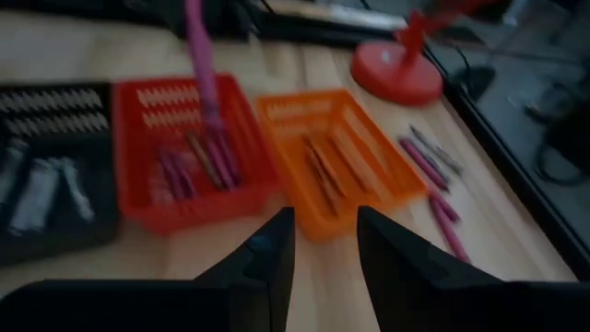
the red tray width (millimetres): 112
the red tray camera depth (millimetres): 205
